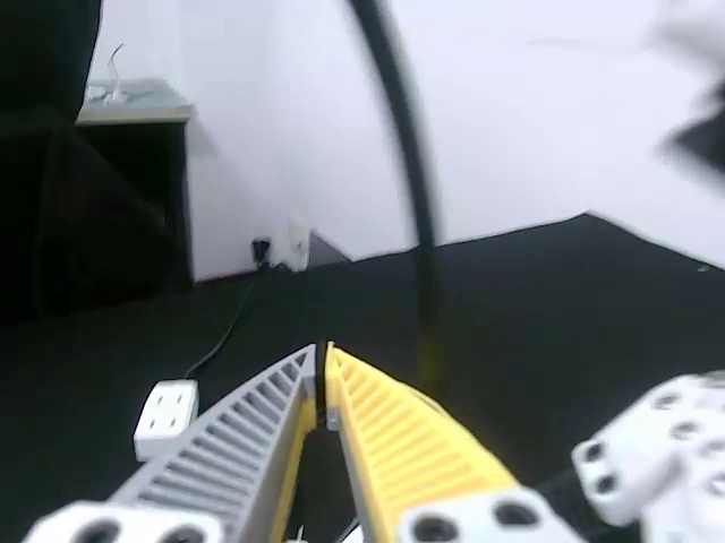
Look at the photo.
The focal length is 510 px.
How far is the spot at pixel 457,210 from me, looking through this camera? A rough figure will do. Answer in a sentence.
The spot at pixel 457,210 is at a depth of 1.1 m.
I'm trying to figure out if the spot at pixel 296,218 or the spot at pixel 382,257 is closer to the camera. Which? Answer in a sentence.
Between the spot at pixel 296,218 and the spot at pixel 382,257, the one more in the foreground is the spot at pixel 382,257.
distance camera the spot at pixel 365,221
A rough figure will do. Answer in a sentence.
In camera coordinates, the spot at pixel 365,221 has a depth of 1.5 m.
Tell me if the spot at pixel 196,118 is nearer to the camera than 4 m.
yes
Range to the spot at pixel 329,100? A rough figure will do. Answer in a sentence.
The range from the camera to the spot at pixel 329,100 is 1.4 m.
